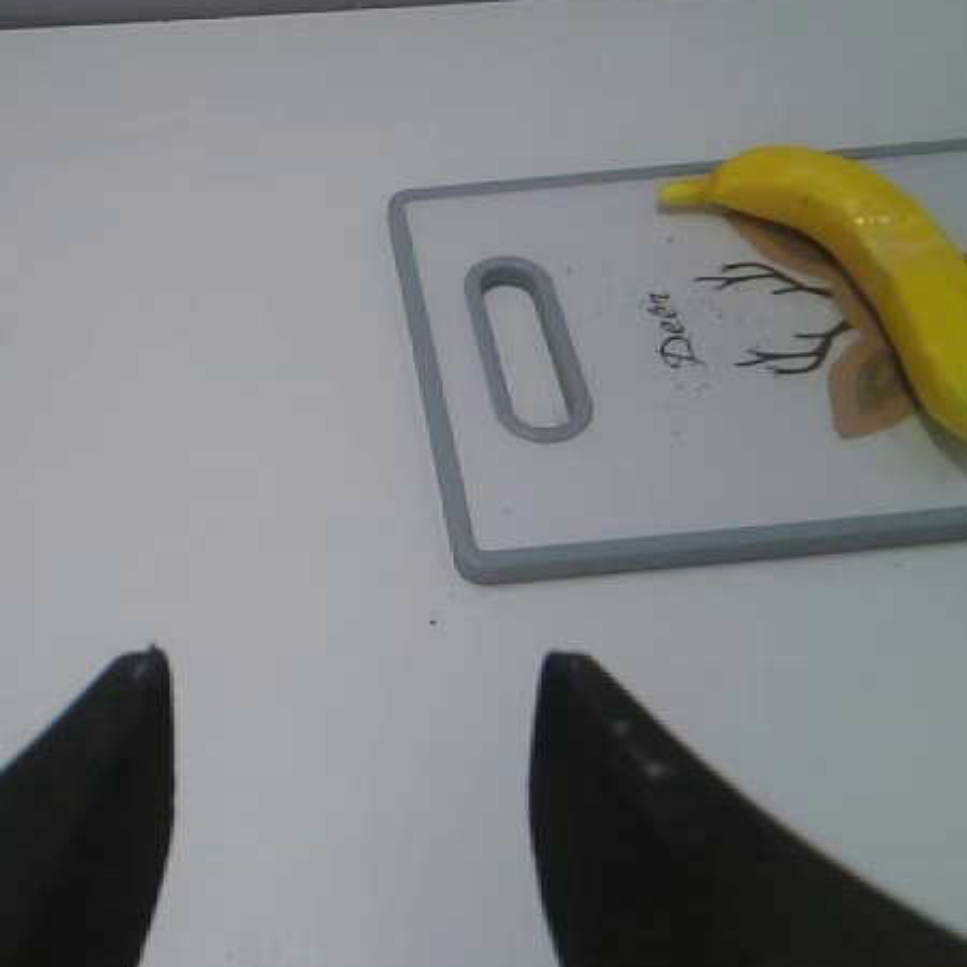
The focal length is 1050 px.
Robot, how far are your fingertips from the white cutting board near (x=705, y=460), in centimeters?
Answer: ~33.1 centimeters
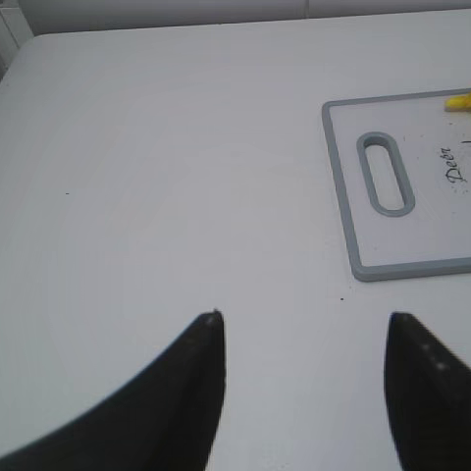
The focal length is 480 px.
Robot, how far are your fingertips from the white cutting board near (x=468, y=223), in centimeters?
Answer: ~33.2 centimeters
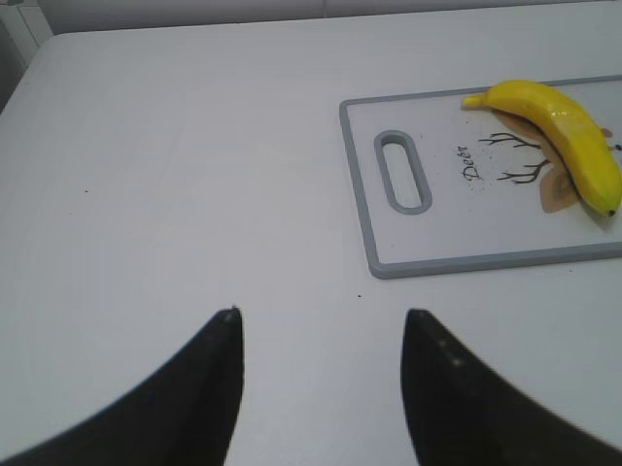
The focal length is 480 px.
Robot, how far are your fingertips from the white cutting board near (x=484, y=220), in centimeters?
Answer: ~33.1 centimeters
